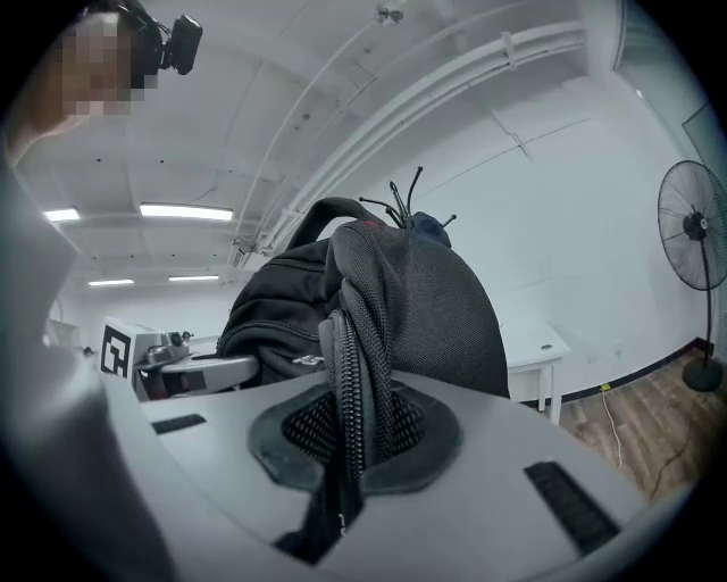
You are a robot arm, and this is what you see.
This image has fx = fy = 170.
- range delta the point at x=475, y=147 minus the hooks located at x=409, y=196 (feet): 1.6
- farther-by the point at x=349, y=164 vs the point at x=506, y=244 (feet): 1.6
- viewer distance to the point at x=214, y=214 (feet): 5.6
